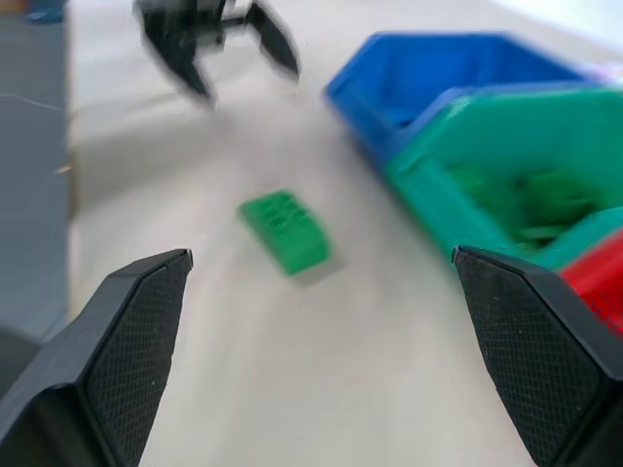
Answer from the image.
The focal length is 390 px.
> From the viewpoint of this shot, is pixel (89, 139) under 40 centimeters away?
Yes
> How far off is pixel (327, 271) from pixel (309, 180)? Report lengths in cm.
9 centimeters
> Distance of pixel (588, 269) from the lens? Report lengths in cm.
17 centimeters
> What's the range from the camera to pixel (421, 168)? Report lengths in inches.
9 inches
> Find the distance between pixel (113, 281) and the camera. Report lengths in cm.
7 centimeters
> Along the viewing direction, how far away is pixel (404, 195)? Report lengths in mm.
254 millimeters
